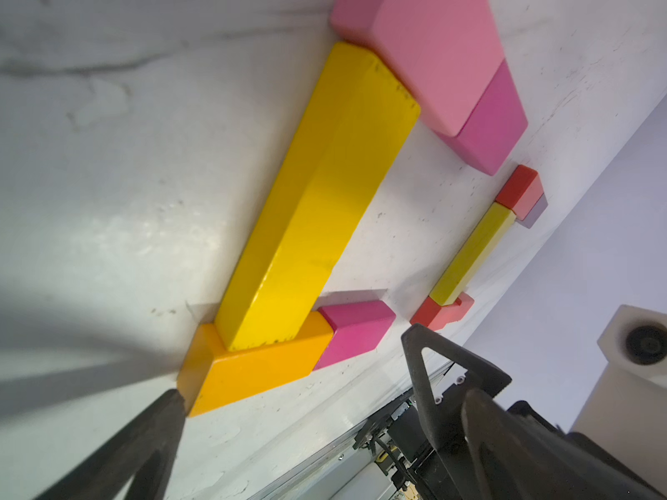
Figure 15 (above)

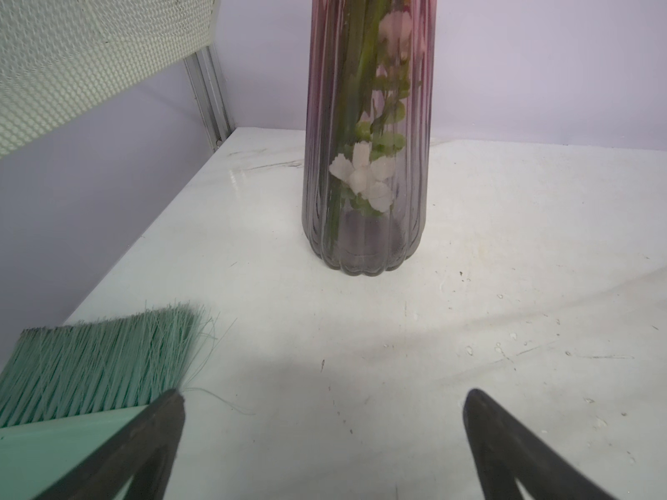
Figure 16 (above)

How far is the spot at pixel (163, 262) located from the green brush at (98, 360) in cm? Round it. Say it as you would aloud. nine centimetres
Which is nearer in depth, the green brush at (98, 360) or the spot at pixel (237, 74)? the green brush at (98, 360)
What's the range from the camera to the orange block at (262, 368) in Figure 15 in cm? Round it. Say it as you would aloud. eleven centimetres
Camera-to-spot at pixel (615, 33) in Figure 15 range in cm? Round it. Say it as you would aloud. nineteen centimetres
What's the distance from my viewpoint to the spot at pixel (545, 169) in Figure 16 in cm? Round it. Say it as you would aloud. thirty-two centimetres
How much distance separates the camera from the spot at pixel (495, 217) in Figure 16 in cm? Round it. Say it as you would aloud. twenty-seven centimetres
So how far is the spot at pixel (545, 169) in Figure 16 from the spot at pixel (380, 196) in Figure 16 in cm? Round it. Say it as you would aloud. twenty-five centimetres
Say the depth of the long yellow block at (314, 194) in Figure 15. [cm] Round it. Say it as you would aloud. eight centimetres
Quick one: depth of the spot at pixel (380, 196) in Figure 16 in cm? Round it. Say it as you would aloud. nineteen centimetres
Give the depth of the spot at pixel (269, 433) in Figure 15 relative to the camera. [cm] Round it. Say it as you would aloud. twenty centimetres
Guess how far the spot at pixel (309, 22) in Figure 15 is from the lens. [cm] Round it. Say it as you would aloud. seven centimetres
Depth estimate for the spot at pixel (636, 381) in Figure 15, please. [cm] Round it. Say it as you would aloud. fifteen centimetres
